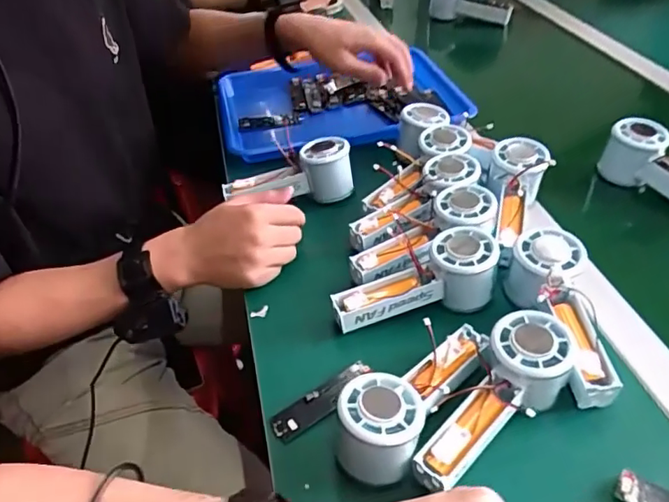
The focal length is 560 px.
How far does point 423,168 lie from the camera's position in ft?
2.01

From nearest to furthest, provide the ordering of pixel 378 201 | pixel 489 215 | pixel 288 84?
pixel 489 215, pixel 378 201, pixel 288 84

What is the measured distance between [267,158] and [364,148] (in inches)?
4.92

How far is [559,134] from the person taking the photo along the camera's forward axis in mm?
1625

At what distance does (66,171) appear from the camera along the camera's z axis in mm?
556

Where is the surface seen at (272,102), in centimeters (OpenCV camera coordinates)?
(-10.2, -24.5, 91.9)

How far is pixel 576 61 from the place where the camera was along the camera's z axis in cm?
149.7

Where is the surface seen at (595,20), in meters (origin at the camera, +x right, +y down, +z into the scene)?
(0.603, -0.535, 1.355)

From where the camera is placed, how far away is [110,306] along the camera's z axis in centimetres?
53.9

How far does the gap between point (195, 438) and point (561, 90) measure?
4.474 ft

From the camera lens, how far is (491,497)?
29.6 cm

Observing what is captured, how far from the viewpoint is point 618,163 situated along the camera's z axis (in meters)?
0.67

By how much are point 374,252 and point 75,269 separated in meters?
0.30

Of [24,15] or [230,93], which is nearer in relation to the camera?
[24,15]

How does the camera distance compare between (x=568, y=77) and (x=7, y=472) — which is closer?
(x=7, y=472)

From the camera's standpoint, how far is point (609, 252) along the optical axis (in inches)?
44.41

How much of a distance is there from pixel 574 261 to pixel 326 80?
511mm

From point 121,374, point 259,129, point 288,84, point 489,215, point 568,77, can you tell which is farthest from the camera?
point 568,77

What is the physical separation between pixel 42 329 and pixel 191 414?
8.09 inches

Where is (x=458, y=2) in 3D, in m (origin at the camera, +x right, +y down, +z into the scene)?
(0.241, -0.485, 1.117)

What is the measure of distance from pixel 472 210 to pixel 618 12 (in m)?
1.08

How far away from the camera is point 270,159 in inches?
28.13
